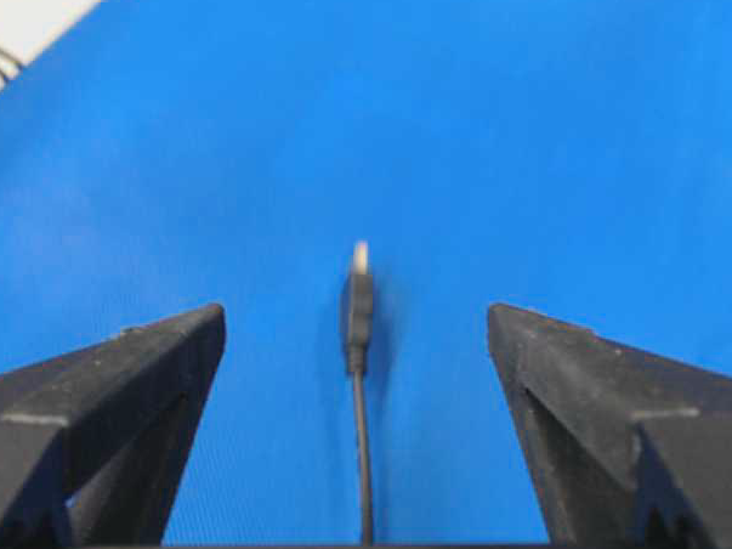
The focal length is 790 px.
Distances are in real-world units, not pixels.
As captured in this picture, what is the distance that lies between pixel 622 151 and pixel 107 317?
211 mm

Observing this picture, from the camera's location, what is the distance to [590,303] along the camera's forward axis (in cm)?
27.3

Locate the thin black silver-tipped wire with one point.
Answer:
[357, 335]

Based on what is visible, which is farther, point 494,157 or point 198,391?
point 494,157

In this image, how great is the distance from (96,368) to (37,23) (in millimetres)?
262

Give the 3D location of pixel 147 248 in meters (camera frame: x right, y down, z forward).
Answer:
(-0.072, -0.009, 0.261)

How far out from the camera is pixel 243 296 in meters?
0.26

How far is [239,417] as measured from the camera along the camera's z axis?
23.0 cm

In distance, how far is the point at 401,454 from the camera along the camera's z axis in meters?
0.23

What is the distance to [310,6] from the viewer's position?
1.152 feet

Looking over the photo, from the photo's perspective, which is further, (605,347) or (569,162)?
(569,162)

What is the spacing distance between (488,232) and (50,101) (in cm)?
16.9

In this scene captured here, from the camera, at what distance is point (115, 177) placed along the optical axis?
0.28 meters

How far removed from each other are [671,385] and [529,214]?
0.20 meters

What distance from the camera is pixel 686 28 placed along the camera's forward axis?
383 mm

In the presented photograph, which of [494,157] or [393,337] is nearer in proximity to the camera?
[393,337]

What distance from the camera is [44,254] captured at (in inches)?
9.99

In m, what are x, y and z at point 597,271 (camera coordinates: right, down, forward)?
(0.083, -0.001, 0.282)
